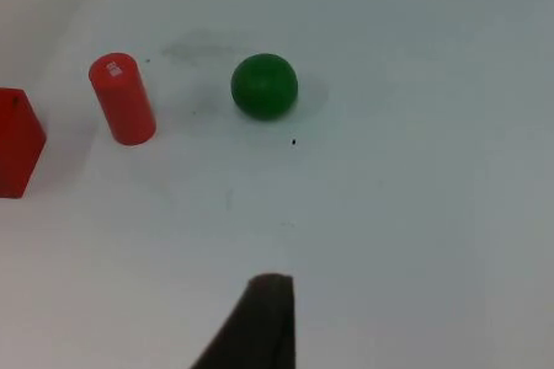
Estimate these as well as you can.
(1) How much jaw opening does the cylinder require? Answer in a sentence.
Solution: I'd say 0.028 m.
(2) How wide is the ball, so I know how far to open the claw? Tell me briefly.
Solution: 0.045 m or so.
(3) How far is the ball from where the picture was taken? Tell me briefly.
Solution: 0.487 m, roughly.
